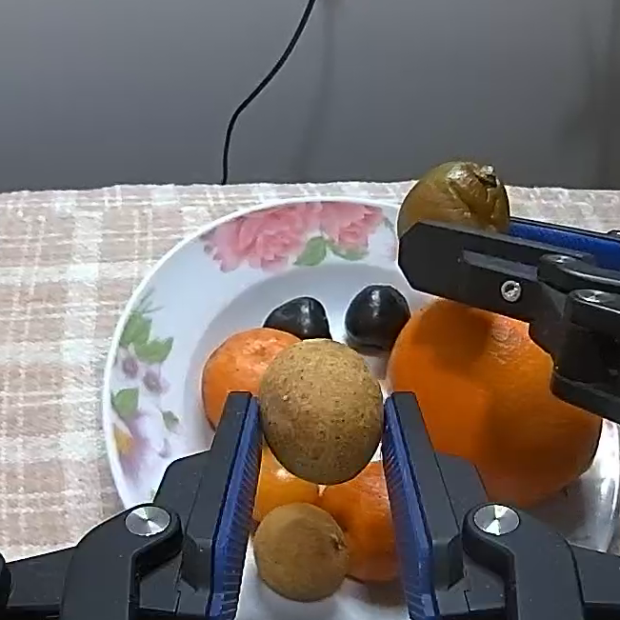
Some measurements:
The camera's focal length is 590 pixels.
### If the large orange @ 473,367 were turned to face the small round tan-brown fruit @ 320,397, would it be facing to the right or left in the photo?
left

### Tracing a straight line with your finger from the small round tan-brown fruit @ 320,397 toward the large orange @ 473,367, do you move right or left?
right

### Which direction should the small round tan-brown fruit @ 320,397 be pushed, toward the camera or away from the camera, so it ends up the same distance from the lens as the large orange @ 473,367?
away from the camera

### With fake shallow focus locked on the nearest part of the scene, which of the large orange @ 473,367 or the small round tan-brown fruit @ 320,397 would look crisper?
the small round tan-brown fruit

